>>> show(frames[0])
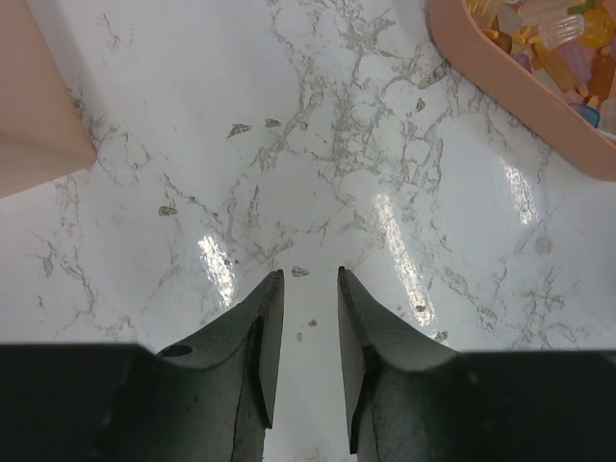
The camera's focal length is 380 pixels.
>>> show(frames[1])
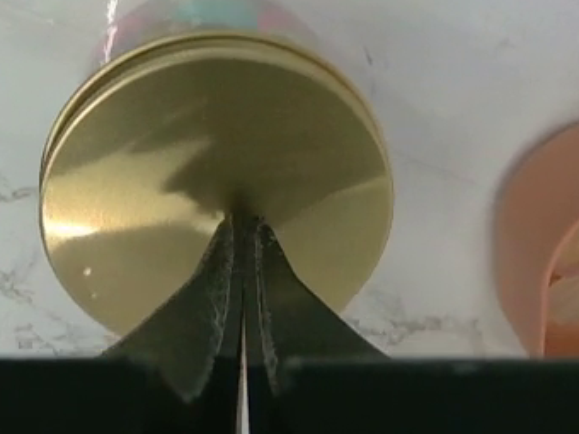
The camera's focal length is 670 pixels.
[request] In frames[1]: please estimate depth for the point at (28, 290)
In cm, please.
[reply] roughly 23.8 centimetres
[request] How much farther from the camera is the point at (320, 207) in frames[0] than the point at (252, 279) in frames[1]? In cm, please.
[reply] 12.2 centimetres
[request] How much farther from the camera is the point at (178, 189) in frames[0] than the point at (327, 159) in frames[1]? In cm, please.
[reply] 7.1 centimetres
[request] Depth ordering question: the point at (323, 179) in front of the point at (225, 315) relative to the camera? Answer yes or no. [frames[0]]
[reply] no
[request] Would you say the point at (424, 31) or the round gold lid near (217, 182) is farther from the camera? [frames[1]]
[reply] the point at (424, 31)
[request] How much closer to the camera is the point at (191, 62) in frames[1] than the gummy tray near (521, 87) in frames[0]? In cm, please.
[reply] 7.6 centimetres
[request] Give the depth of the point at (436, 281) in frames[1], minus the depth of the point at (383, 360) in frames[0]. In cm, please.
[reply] 20.1 centimetres
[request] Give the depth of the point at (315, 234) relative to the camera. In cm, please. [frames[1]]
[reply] roughly 15.7 centimetres
